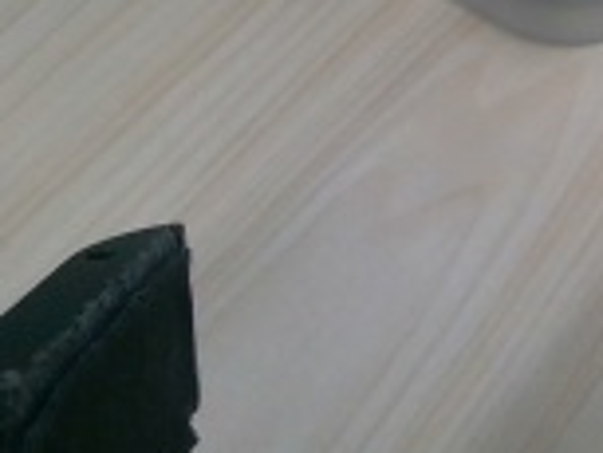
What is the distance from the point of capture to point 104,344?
7.9cm

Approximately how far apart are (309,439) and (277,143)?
7.4 cm

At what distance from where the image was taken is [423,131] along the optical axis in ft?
0.689

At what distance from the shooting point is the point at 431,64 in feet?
0.715

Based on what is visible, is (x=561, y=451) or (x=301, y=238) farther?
(x=301, y=238)

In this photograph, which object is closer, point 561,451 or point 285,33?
point 561,451

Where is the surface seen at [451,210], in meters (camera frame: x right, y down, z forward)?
(0.036, -0.004, 0.199)

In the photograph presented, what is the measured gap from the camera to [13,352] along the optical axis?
7.5 centimetres

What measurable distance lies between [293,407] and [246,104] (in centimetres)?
8.0

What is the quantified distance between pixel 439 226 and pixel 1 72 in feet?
0.412

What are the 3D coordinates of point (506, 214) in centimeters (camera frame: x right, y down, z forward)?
(4.8, -0.3, 19.6)

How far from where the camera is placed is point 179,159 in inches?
8.68

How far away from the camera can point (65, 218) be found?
219 mm

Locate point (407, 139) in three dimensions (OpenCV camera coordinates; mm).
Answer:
(27, -21, 210)

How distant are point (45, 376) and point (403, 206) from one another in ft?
0.454

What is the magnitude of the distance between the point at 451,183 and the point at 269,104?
0.052m

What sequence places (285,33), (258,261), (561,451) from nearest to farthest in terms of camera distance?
(561,451), (258,261), (285,33)

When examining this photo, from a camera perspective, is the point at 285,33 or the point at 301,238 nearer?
the point at 301,238

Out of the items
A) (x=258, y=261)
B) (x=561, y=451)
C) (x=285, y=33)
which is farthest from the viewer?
(x=285, y=33)

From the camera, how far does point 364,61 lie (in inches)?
8.77

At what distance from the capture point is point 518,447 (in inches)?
6.82

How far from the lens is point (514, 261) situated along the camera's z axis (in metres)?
0.191

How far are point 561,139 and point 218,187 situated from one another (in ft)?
0.276
